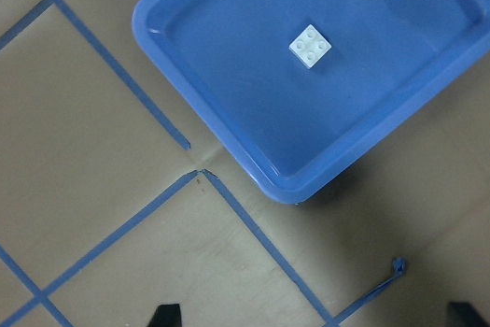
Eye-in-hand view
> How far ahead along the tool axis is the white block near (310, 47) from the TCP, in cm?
31.2 centimeters
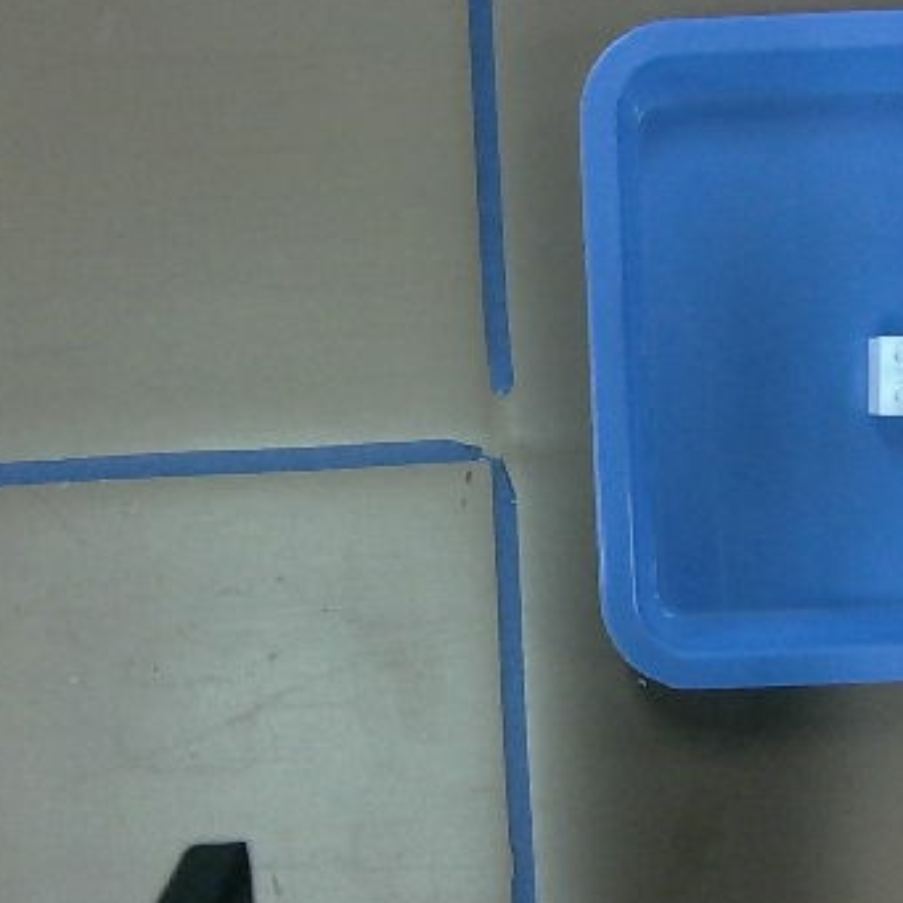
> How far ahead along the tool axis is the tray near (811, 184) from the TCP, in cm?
37.0 centimeters
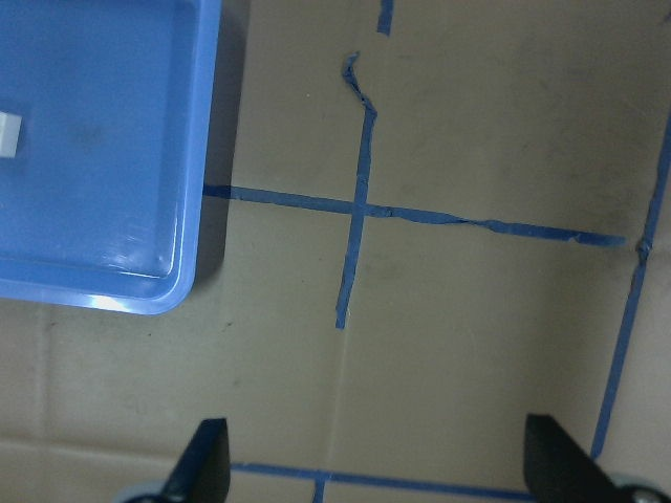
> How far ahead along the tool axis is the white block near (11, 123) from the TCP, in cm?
22.3 centimeters
